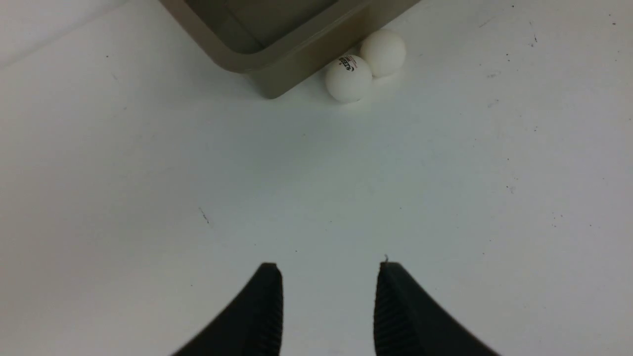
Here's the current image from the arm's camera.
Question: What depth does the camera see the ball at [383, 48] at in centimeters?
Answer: About 38.3 centimetres

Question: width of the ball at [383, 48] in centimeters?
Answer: About 3.7 centimetres

